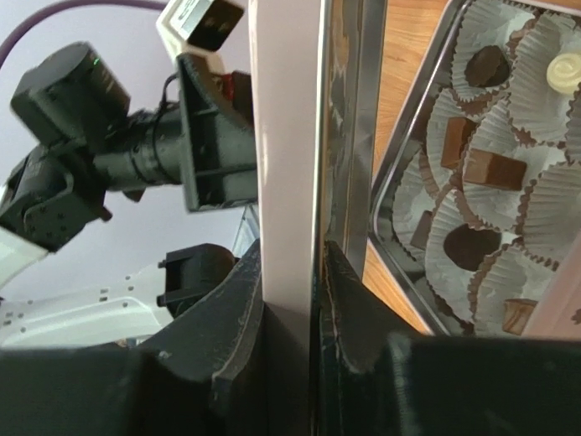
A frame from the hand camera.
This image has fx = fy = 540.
The spot at column 183, row 259 or the spot at column 339, row 345, farther from camera? Answer: the spot at column 183, row 259
The spot at column 9, row 168 or the spot at column 183, row 325, farther from camera? Answer: the spot at column 9, row 168
The spot at column 491, row 140 or the spot at column 156, row 163, farther from camera? Answer: the spot at column 156, row 163
Quick one: depth of the spot at column 443, row 64? Round it. Spell it out. Answer: fifteen inches
Judging from the image, how far is the spot at column 491, row 140 from the spot at column 156, row 163? Round it. Spell it out. Answer: nine inches
